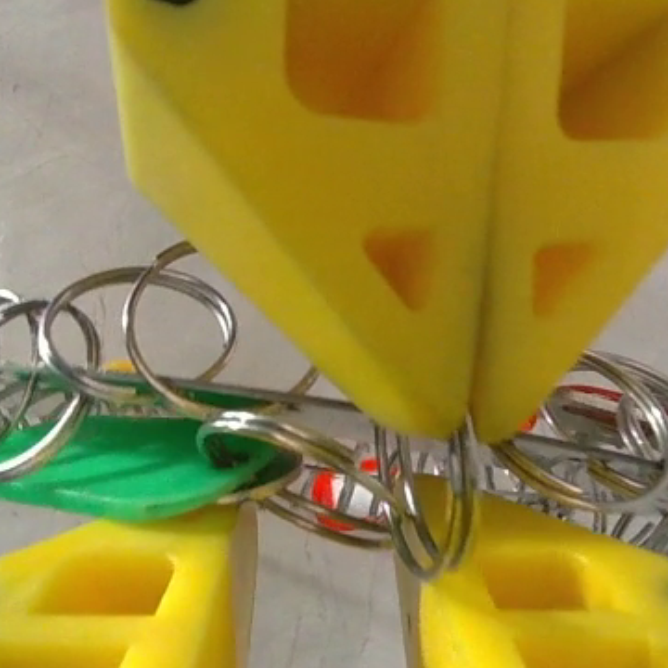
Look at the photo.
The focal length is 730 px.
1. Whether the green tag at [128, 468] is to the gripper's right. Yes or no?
no
